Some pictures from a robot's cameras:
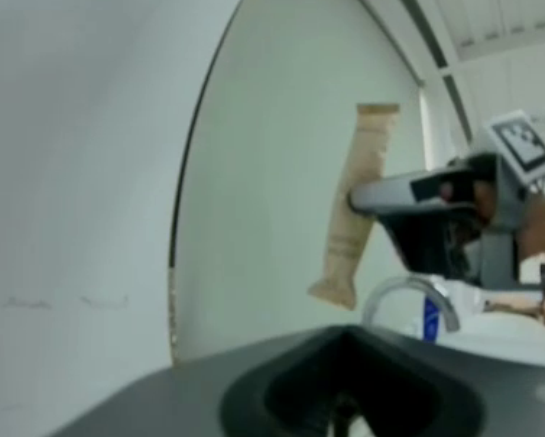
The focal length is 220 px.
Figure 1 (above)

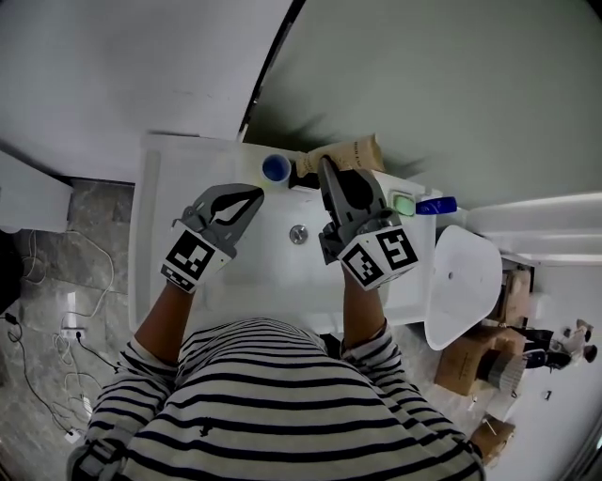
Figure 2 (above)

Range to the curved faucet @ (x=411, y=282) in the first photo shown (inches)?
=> 10.1 inches
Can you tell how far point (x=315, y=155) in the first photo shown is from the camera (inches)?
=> 23.0 inches
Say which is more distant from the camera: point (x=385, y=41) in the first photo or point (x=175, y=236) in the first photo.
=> Point (x=385, y=41) in the first photo
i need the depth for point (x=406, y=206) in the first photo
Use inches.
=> 5.6 inches
